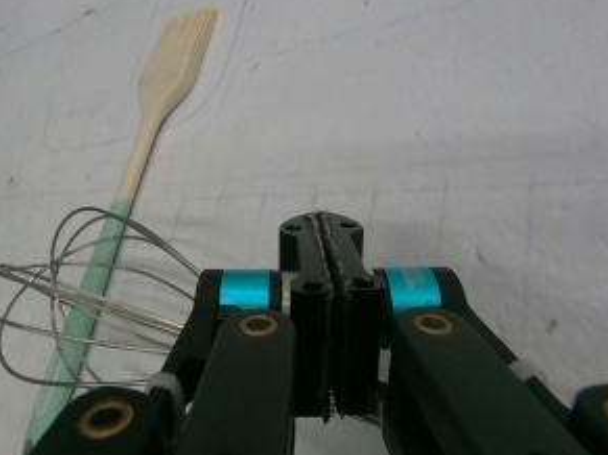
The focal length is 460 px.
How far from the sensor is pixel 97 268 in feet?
0.578

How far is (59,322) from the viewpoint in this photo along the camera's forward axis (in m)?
0.185

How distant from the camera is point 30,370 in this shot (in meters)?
0.185

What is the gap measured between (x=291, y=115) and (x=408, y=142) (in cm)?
4.6

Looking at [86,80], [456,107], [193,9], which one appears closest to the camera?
[456,107]

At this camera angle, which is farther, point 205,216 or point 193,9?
point 193,9

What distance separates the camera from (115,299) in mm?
172

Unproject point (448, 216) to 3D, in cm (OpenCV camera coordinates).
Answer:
(3.6, -0.3, 11.6)

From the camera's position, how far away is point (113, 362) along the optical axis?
16.0 cm

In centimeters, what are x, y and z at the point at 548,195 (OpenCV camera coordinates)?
(5.5, -0.7, 10.7)

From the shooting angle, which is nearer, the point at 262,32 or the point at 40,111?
the point at 262,32

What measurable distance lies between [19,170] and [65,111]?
47 mm

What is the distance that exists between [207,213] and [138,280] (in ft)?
0.126

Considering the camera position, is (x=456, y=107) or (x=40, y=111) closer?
(x=456, y=107)

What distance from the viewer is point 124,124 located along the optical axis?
212mm

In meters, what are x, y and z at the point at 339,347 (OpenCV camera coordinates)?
(0.005, 0.019, 0.071)

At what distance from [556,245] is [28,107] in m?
0.307

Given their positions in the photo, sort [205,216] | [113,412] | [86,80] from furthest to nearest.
[86,80] > [205,216] > [113,412]

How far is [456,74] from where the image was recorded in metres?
0.130

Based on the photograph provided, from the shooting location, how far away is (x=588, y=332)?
94 mm

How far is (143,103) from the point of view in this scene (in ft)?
0.649

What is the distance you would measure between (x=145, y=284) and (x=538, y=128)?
0.134 m

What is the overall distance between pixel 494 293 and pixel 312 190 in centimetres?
6.0
